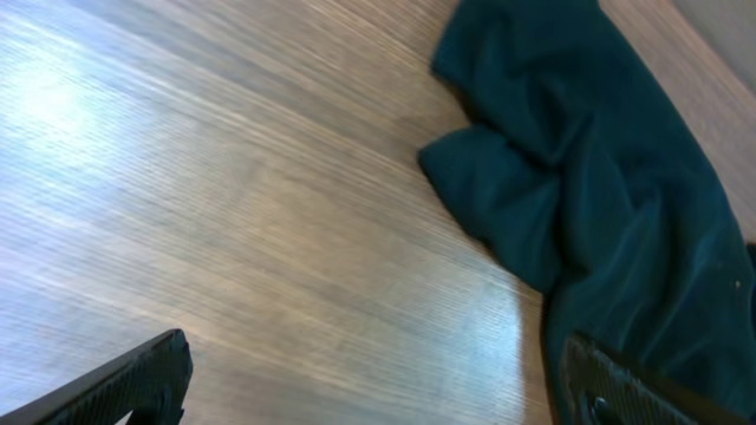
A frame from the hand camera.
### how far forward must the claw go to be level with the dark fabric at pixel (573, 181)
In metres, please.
0.158 m in the pointing direction.

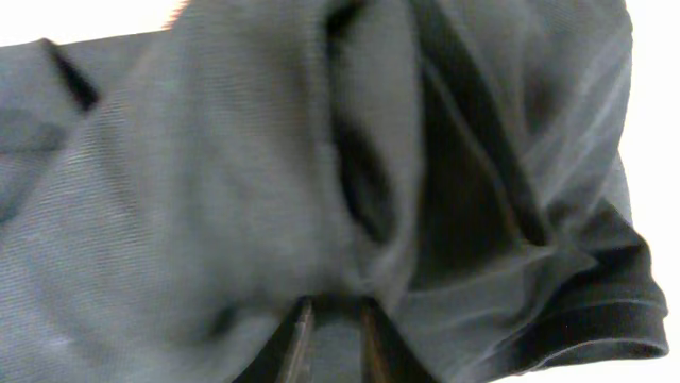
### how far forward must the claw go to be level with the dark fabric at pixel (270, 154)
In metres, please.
0.011 m in the pointing direction.

